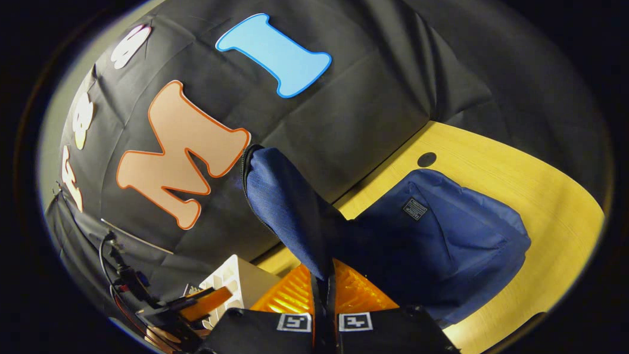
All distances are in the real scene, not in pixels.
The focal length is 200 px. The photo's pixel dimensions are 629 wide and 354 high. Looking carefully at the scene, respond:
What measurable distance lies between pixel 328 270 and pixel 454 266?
200 mm

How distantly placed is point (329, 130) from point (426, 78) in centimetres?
30.6

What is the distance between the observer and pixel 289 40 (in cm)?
31.2

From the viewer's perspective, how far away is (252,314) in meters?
0.06

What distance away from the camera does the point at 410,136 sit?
0.48 m

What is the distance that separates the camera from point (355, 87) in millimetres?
369

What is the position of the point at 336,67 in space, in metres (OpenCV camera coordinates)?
(0.043, -0.267, 0.344)

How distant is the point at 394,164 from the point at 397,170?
26mm

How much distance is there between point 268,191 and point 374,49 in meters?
0.44

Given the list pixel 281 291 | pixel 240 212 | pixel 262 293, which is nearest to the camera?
pixel 281 291

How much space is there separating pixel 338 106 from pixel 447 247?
36.4 cm

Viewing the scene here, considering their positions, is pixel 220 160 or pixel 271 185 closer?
pixel 271 185

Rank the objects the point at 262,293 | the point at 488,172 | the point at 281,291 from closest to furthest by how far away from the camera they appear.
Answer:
the point at 281,291
the point at 488,172
the point at 262,293

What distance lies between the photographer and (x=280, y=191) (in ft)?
0.36

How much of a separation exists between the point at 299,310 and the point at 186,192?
1.344ft

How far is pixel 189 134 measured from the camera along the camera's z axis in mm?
332

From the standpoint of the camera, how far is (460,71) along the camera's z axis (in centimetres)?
31.2

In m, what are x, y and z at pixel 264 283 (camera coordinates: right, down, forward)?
(-0.117, 0.270, 0.355)

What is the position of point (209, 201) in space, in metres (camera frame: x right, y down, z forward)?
(-0.247, 0.063, 0.396)

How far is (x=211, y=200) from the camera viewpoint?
1.306ft

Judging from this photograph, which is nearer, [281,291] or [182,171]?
[281,291]

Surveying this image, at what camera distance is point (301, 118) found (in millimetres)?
380
